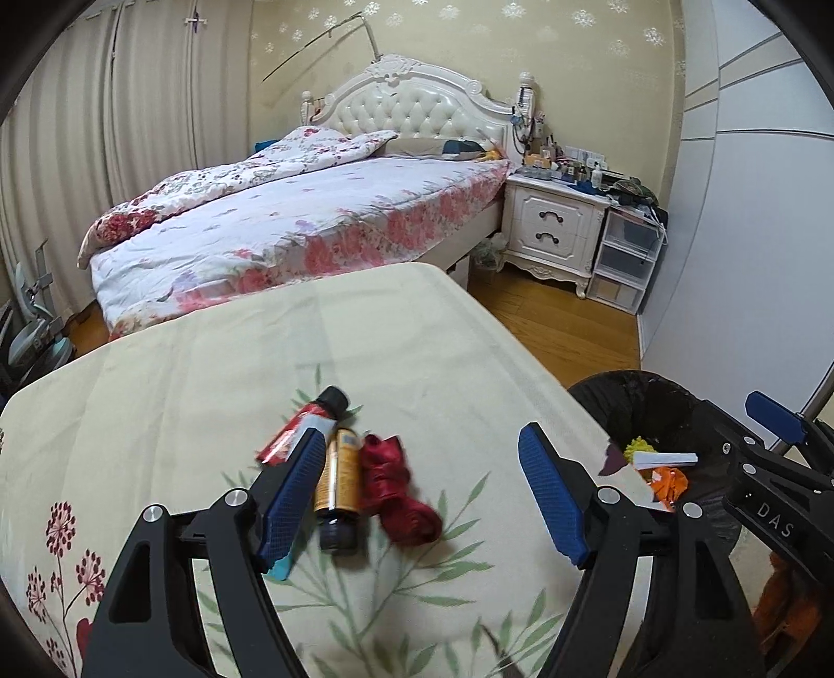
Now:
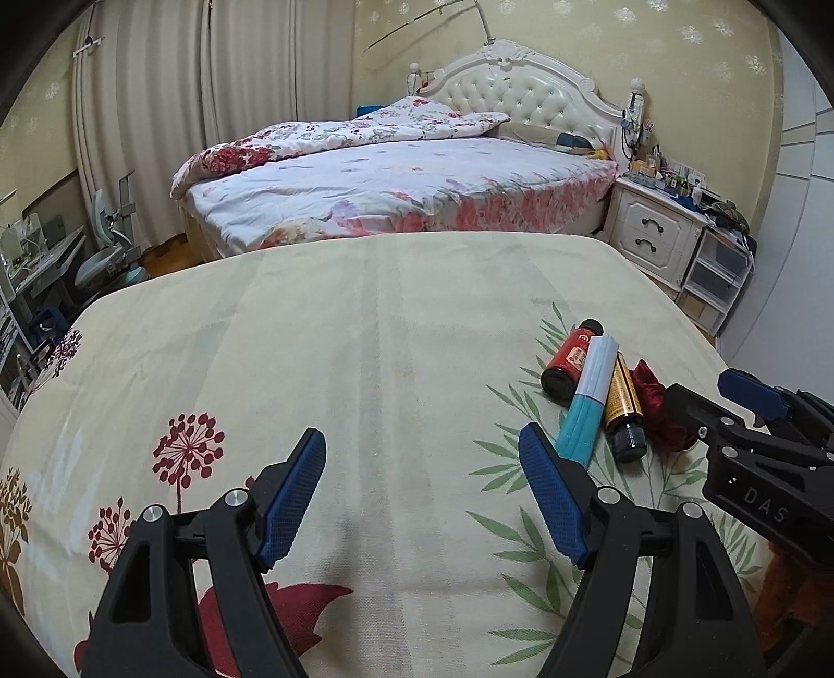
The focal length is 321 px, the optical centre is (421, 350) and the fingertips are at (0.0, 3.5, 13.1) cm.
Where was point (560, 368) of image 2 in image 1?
[263, 459]
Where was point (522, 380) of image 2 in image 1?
[251, 465]
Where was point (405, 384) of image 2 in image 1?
[167, 473]
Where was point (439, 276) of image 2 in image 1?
[220, 355]
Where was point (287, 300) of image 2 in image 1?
[114, 397]
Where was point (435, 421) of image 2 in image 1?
[180, 506]
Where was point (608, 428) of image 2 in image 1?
[318, 517]
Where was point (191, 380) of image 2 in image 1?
[60, 473]
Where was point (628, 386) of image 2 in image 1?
[338, 474]
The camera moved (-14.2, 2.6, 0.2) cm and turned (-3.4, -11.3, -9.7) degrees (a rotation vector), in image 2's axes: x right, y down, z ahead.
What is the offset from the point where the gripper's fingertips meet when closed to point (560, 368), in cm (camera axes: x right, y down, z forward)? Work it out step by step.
Match in image 1: (263, 459)
Lens distortion: too large to triangulate
Estimated depth ≈ 17.0 cm
Right of the camera ≈ 7.8 cm
Down from the camera ≈ 1.0 cm
Offset = (right, down, depth) − fingertips = (7.8, 1.0, 17.0) − (0.0, 3.5, 13.1) = (7.8, -2.5, 3.9) cm
Would the fingertips close on that exact spot? no
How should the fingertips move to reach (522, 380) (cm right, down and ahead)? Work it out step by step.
Match in image 1: (251, 465)
Lens distortion: too large to triangulate
Estimated depth ≈ 19.1 cm
Right of the camera ≈ 6.2 cm
Down from the camera ≈ 1.9 cm
Offset = (right, down, depth) − fingertips = (6.2, 1.9, 19.1) − (0.0, 3.5, 13.1) = (6.2, -1.6, 6.0) cm
Would the fingertips close on that exact spot? no
